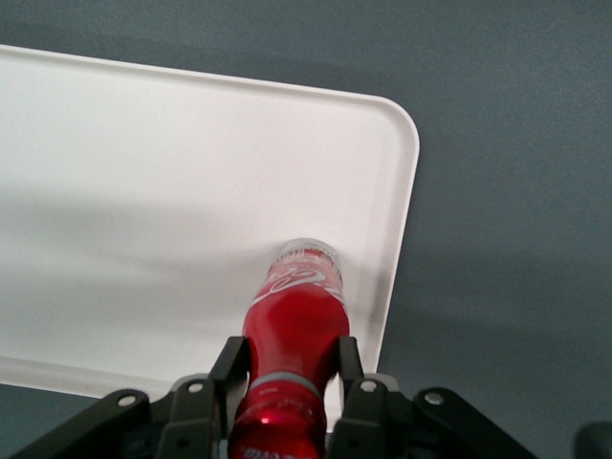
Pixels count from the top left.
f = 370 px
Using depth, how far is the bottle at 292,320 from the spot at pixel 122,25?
Approximately 23.6 cm.
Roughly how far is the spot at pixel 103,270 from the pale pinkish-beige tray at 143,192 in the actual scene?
Best guess: 7.2 cm.
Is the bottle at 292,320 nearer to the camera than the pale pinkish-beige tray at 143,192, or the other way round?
Pretty sure it's the bottle.
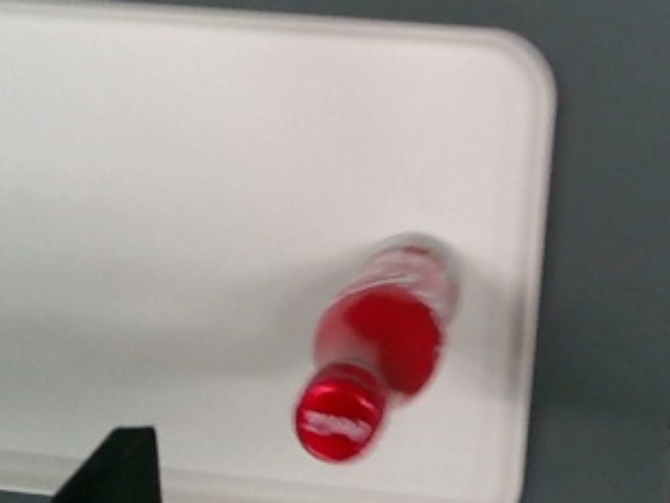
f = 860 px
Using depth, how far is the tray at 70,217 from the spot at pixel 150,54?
Approximately 9.4 cm.
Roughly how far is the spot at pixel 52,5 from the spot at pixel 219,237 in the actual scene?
Best guess: 14.2 cm.
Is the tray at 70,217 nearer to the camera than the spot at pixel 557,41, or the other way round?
Pretty sure it's the spot at pixel 557,41.
